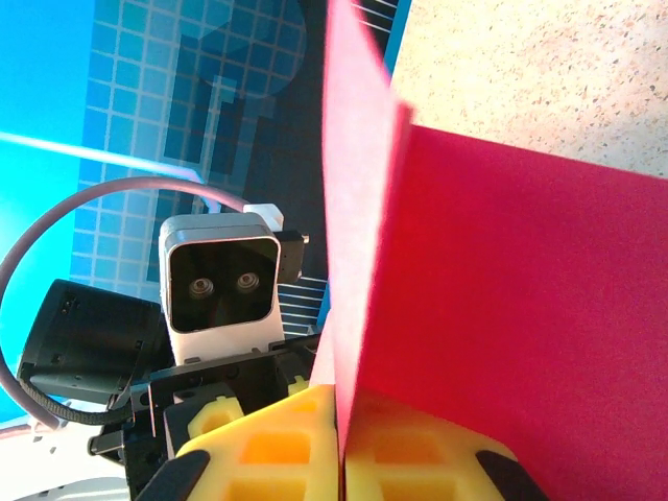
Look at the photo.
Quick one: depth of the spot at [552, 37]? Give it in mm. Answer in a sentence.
Judging by eye, the spot at [552, 37] is 305 mm from the camera.
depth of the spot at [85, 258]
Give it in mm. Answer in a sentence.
Relative to the camera, the spot at [85, 258] sits at a depth of 603 mm.
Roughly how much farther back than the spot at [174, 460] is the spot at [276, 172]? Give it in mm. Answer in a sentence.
The depth gap between the spot at [174, 460] and the farther spot at [276, 172] is 597 mm.
